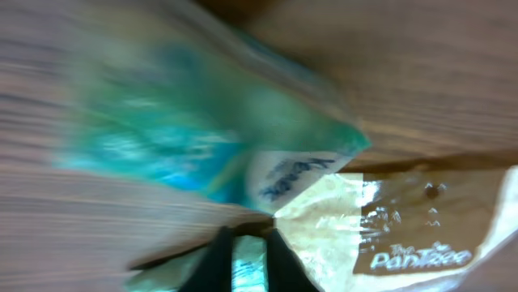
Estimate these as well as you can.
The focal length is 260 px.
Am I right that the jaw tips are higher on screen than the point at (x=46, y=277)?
yes

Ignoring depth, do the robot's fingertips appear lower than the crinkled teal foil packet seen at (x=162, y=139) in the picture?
yes

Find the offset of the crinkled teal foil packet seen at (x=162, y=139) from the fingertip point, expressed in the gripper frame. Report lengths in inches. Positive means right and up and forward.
[-1.3, +1.3, +0.6]

